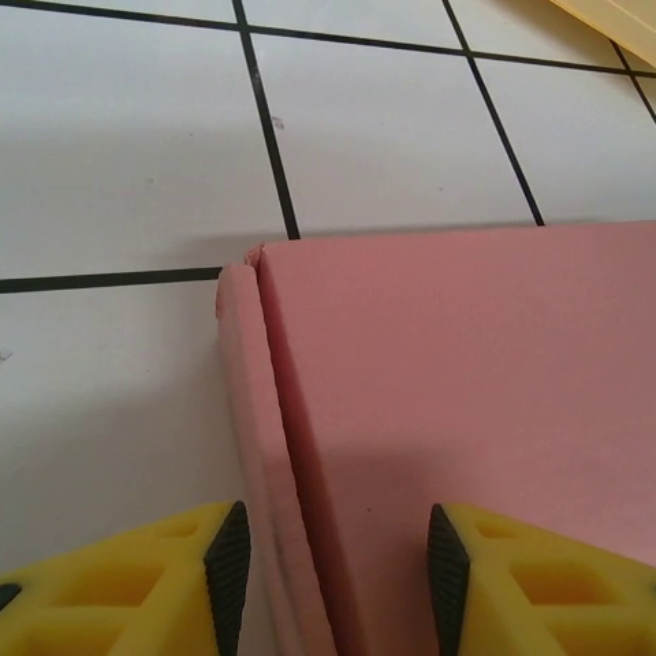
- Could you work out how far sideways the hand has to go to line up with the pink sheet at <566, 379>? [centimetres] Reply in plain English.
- That's 5 centimeters right.
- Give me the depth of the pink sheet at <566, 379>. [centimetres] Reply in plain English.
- About 12 centimeters from the camera.
